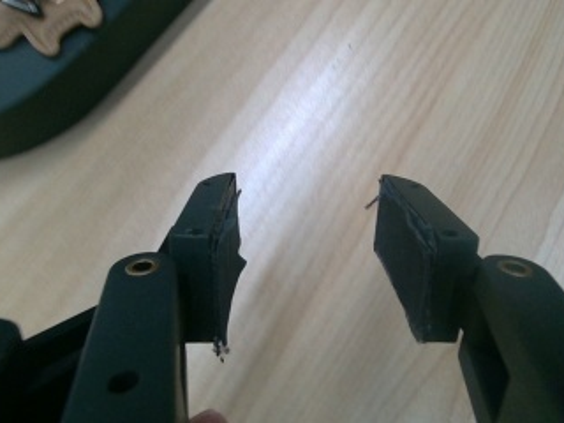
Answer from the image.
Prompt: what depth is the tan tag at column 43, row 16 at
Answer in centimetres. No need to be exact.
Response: 19 centimetres

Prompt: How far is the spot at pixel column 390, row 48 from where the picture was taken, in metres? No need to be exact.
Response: 0.18 metres

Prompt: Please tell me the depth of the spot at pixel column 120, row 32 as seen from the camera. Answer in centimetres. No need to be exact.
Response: 16 centimetres

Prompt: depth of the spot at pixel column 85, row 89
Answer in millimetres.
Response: 166 millimetres

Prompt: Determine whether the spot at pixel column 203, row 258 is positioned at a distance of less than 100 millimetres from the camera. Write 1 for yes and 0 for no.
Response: 1

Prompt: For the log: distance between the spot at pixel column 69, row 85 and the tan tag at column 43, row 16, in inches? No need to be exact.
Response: 2 inches

